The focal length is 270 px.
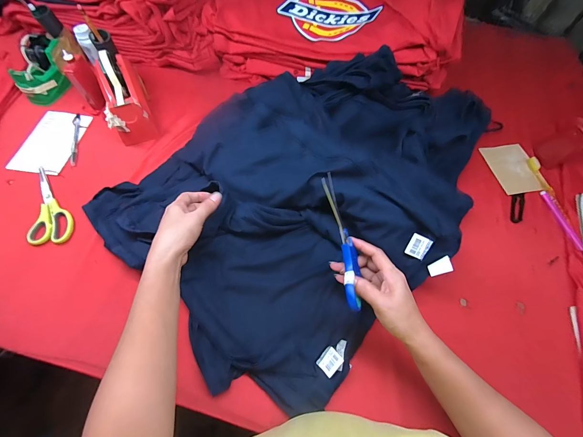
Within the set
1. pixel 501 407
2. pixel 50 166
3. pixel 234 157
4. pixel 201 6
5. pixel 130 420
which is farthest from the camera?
pixel 201 6

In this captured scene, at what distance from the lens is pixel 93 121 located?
0.615 meters

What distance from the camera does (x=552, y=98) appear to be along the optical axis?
27.11 inches

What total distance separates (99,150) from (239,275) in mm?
434

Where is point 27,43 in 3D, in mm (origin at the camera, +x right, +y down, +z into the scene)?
(-584, -388, 593)

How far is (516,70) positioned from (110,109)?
0.989 metres

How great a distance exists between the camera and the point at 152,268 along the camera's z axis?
320 mm

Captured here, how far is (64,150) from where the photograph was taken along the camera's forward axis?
0.570 meters

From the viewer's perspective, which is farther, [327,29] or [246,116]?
[327,29]

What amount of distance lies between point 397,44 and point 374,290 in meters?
0.512

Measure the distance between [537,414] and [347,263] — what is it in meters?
0.390

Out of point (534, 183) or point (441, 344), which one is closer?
point (441, 344)

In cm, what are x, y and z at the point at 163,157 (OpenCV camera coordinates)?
(-27.4, -13.2, 57.6)

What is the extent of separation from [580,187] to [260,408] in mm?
765

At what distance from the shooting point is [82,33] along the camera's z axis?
1.988 feet

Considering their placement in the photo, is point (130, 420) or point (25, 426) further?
point (25, 426)

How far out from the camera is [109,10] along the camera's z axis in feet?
2.082

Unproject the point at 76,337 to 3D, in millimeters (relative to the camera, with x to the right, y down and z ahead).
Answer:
(-345, 190, 429)

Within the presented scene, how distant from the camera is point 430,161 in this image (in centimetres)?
48.2

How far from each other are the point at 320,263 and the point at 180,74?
23.98 inches

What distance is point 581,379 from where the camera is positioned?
0.424m

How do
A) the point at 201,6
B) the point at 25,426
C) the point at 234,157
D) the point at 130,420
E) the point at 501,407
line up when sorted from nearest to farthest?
the point at 130,420 → the point at 501,407 → the point at 234,157 → the point at 201,6 → the point at 25,426

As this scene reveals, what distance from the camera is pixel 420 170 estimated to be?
0.466m
